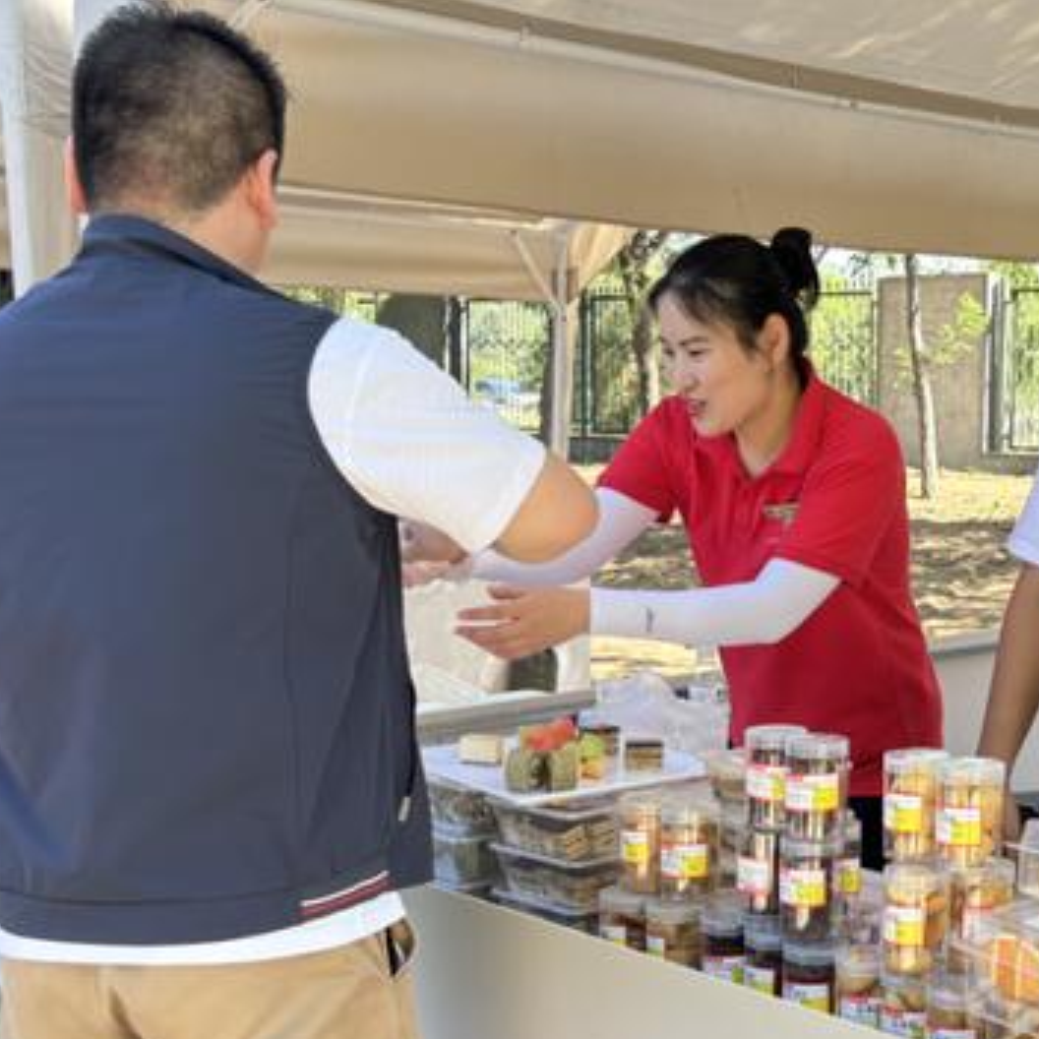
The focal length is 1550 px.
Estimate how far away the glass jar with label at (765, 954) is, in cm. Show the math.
Edges: (763, 913), (762, 992)
Real size ~ 8.5 cm
Apparent size = sqrt((763 - 762)**2 + (992 - 913)**2) = 79 px
Depth = focal length * real size / apparent size = 1550 * 8.5 / 79 = 166.8 cm
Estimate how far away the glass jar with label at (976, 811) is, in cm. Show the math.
Edges: (975, 757), (966, 865)
Real size ~ 11.5 cm
Apparent size = sqrt((975 - 966)**2 + (865 - 757)**2) = 108 px
Depth = focal length * real size / apparent size = 1550 * 11.5 / 108 = 165.0 cm
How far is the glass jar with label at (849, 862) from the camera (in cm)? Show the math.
Edges: (849, 809), (848, 904)
Real size ~ 10.3 cm
Apparent size = sqrt((849 - 848)**2 + (904 - 809)**2) = 95 px
Depth = focal length * real size / apparent size = 1550 * 10.3 / 95 = 168.1 cm
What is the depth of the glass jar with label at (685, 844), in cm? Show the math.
Edges: (687, 802), (684, 897)
Real size ~ 10.8 cm
Apparent size = sqrt((687 - 684)**2 + (897 - 802)**2) = 95 px
Depth = focal length * real size / apparent size = 1550 * 10.8 / 95 = 176.2 cm
